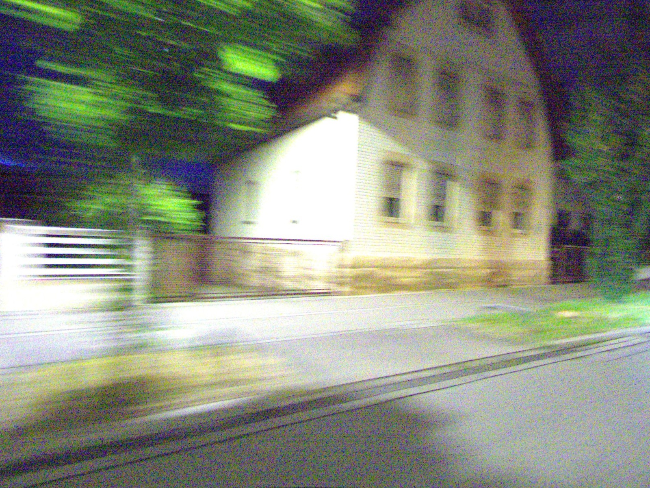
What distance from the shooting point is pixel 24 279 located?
21.6 feet

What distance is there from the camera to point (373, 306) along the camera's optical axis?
8528 millimetres

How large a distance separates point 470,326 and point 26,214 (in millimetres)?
23853

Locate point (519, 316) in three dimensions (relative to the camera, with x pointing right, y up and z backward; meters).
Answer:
(3.66, -1.31, -7.67)

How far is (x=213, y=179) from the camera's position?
19239 mm

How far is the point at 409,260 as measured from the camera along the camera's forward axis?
11303 millimetres

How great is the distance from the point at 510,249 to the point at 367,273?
637 centimetres

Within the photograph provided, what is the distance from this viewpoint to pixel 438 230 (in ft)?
39.7

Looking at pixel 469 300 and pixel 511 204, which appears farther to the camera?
pixel 511 204

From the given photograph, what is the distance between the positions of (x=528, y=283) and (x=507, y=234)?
1.84 metres

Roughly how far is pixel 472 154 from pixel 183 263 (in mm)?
9392

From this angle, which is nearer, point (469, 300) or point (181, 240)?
point (181, 240)

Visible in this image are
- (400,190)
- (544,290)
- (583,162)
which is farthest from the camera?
(544,290)

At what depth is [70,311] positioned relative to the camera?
264 inches

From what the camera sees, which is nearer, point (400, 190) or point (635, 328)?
point (635, 328)

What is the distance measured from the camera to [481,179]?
528 inches

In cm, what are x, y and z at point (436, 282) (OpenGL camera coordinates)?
(331, -112, -1204)

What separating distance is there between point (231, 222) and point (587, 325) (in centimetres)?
1324

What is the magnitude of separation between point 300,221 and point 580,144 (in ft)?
24.0

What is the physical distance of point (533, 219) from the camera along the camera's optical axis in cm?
1479

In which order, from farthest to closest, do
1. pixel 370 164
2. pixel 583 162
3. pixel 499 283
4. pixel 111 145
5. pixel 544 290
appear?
1. pixel 499 283
2. pixel 544 290
3. pixel 370 164
4. pixel 583 162
5. pixel 111 145

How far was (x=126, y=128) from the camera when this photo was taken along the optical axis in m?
3.57

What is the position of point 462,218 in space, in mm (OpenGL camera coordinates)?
(4278, 745, -12678)
